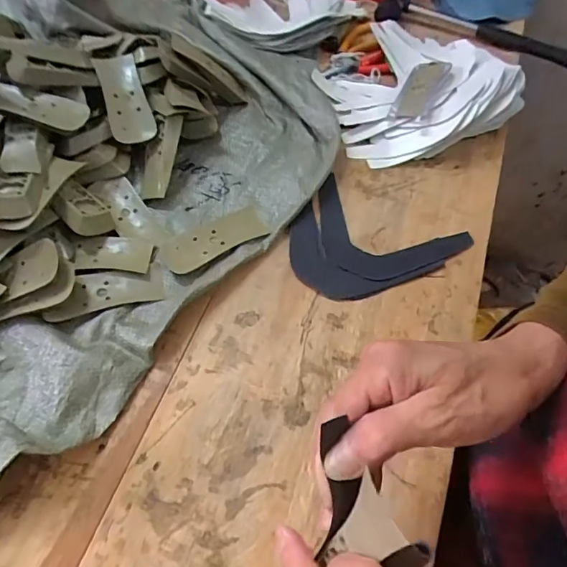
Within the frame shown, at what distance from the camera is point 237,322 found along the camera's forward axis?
421 millimetres

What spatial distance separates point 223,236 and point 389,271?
166 millimetres

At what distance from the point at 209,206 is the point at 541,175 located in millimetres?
840

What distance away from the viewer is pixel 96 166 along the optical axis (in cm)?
48.8

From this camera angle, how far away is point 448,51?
0.590 meters

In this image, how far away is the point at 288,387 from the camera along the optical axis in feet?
1.274

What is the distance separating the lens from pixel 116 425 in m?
0.376

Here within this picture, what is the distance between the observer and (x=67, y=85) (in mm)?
478

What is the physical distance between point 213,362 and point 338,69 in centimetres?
41.4

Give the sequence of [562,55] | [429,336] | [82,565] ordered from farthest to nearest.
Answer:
[562,55] > [429,336] > [82,565]

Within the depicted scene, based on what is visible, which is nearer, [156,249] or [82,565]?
[82,565]

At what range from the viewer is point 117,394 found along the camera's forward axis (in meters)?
0.380

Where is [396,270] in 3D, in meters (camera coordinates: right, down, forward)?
(0.108, -0.012, 0.440)

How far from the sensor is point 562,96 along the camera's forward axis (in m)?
0.870

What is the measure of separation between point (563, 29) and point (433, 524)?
813mm

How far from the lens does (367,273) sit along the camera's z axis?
0.439m

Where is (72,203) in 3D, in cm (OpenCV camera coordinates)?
(-20.1, -7.6, 43.8)

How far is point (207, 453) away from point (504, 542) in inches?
8.43

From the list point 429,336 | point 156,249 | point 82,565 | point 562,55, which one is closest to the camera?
point 82,565

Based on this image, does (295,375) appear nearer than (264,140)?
Yes

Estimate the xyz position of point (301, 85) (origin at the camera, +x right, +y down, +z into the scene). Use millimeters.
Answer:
(21, -233, 540)

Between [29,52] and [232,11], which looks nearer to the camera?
[29,52]

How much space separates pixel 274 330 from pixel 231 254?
0.086m
